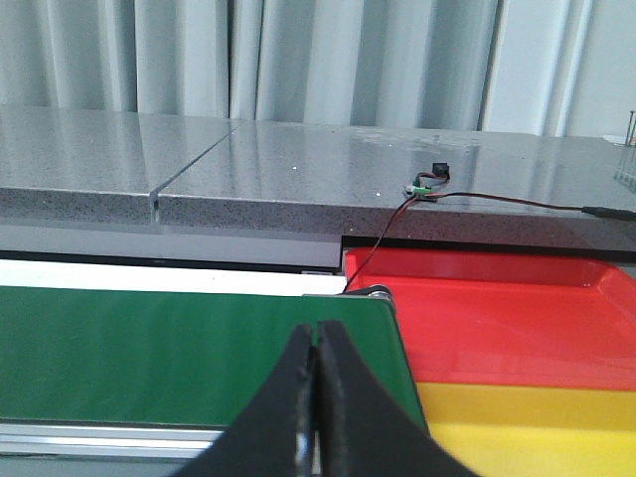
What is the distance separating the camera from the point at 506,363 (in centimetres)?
45.0

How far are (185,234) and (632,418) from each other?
47.7 cm

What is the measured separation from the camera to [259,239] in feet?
1.97

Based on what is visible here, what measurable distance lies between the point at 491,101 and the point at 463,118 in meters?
0.07

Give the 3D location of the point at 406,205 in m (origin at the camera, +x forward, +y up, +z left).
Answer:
(0.572, 0.026, -0.107)

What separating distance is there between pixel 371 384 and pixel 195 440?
218 mm

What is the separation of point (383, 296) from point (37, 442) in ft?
0.87

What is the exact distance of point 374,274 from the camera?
600mm

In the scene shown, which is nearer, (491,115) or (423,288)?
(423,288)

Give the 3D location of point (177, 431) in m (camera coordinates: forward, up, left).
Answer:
(0.270, -0.112, 0.075)

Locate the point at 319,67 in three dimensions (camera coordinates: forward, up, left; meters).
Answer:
(1.217, 0.397, -0.011)

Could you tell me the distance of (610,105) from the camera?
116.8 centimetres

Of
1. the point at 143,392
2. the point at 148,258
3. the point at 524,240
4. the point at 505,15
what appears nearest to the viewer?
the point at 143,392

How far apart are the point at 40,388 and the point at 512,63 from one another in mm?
1173

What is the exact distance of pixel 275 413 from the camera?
77 millimetres

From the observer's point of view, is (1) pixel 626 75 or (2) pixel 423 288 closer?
(2) pixel 423 288

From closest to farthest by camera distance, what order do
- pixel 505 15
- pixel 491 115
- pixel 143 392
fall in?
pixel 143 392, pixel 505 15, pixel 491 115

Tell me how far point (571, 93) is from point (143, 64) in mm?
1017

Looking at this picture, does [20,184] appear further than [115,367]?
Yes

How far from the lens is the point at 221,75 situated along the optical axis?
118.4cm

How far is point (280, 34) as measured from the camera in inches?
45.89

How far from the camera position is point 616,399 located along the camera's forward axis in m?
0.37

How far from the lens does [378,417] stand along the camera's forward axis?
0.247 ft
